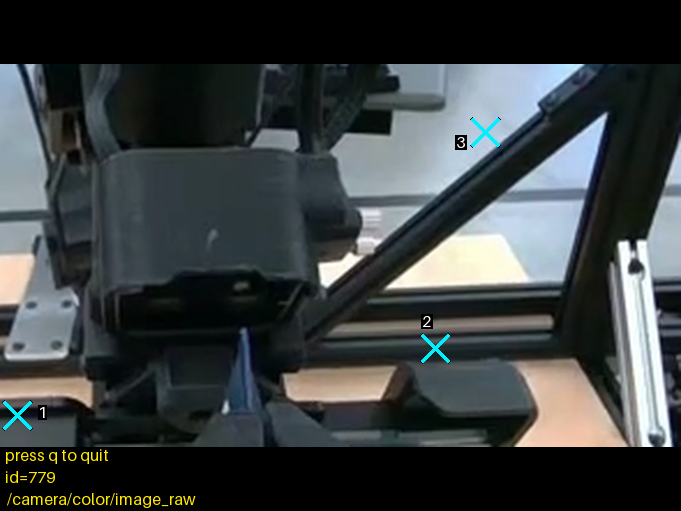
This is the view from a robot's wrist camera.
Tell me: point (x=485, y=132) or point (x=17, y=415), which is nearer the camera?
point (x=17, y=415)
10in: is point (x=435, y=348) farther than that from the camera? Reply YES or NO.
YES
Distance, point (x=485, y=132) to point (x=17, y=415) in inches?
112.5in
